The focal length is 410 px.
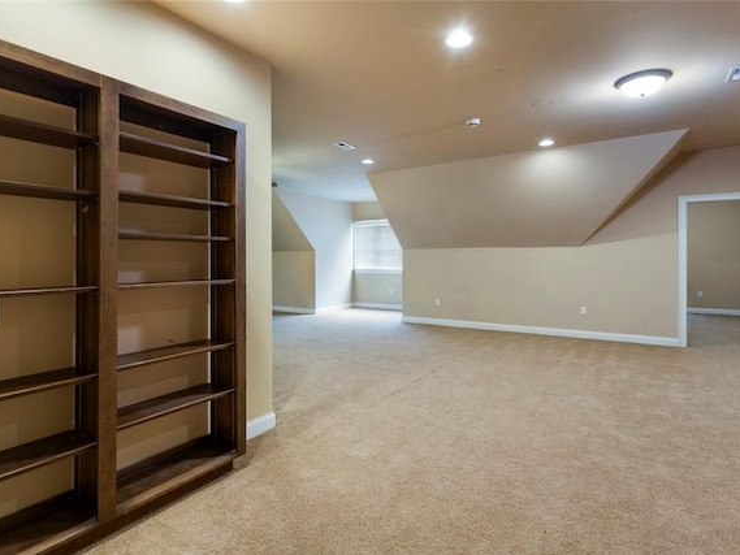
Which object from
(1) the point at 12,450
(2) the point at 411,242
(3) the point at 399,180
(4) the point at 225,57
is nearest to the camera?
(1) the point at 12,450

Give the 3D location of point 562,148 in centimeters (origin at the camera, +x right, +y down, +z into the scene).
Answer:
(237, -159, 505)

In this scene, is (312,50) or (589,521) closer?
(589,521)

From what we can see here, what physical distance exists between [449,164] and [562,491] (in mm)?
4538

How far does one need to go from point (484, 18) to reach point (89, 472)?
9.93ft

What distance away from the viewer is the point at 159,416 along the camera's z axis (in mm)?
1981

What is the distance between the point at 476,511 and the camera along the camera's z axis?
1.95 metres

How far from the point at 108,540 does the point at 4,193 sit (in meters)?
1.50

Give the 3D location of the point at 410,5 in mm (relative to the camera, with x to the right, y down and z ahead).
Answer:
(215, -1449, 2184)

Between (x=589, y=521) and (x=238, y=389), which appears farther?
(x=238, y=389)

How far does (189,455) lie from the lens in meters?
2.28

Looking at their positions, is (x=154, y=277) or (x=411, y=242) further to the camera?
(x=411, y=242)

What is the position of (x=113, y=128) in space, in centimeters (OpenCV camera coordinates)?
(-110, -64, 176)

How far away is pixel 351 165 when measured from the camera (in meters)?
5.99

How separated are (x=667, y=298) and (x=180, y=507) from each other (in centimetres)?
600

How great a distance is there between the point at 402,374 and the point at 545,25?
3.17 metres

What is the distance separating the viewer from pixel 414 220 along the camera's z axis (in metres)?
6.94

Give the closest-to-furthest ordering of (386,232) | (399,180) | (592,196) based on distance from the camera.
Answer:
1. (592,196)
2. (399,180)
3. (386,232)

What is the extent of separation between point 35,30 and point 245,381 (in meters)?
1.89

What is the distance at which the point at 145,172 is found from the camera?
218cm

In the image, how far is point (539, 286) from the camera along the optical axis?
644cm

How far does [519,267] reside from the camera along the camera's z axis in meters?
6.61

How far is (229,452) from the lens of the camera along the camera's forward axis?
2.31 metres
